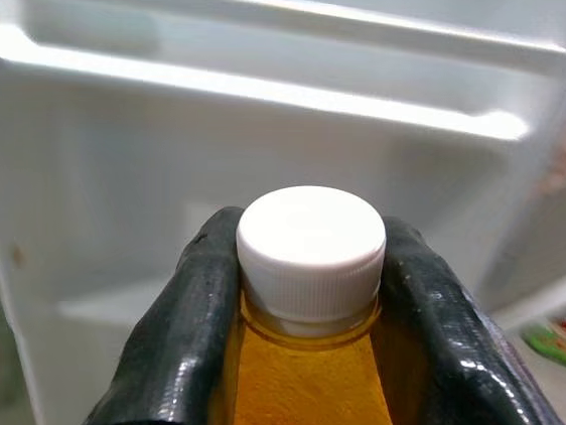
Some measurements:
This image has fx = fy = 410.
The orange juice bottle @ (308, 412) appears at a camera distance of 8.3 cm.
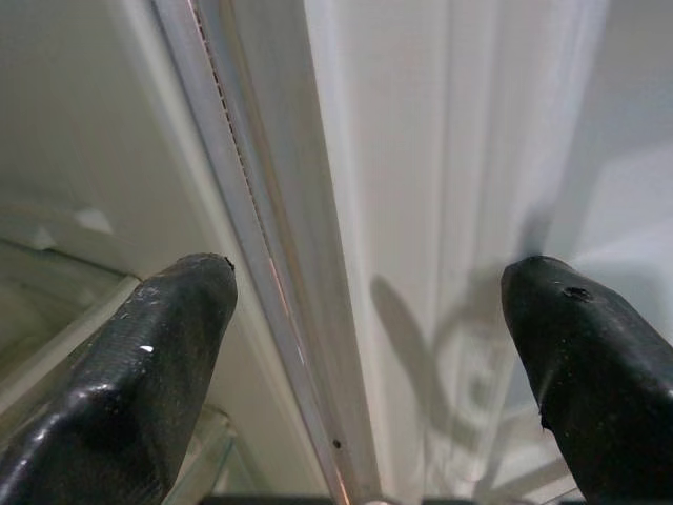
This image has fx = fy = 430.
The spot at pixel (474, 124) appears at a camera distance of 11.2 cm.
